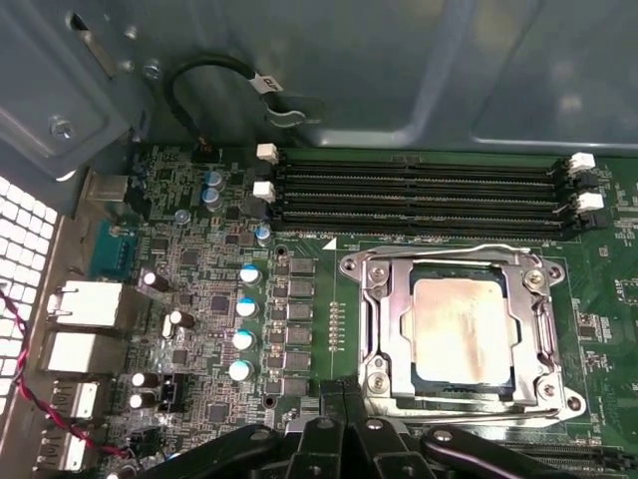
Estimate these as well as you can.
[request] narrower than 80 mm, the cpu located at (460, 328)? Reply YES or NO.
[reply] YES
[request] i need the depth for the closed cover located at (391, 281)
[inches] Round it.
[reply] Approximately 7 in
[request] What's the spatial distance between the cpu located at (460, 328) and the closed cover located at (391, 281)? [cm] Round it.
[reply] Approximately 3 cm
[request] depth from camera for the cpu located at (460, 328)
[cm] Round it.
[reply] Approximately 17 cm
